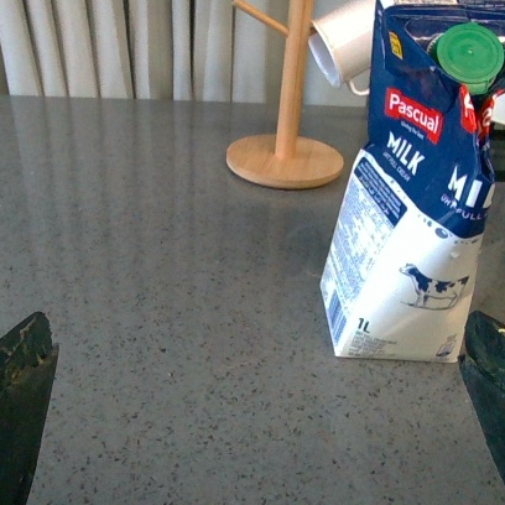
In a horizontally mirrored copy of this shot, the green cap at 470,53 sits on which side of the wooden mug tree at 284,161, left or right? left
In a left-right mirrored copy of this photo, which side shows the green cap at 470,53, right or left? left
Were the two exactly the same model, which would appear bigger in this gripper's view, the wooden mug tree or the green cap at 470,53? the green cap
In image coordinates where y increases downward, which object has the bigger y value: the wooden mug tree or the green cap at 470,53? the wooden mug tree
Suppose scene points in front of the lens get negative z values. Which object's z is the maximum of the two, the green cap at 470,53 or the wooden mug tree? the green cap
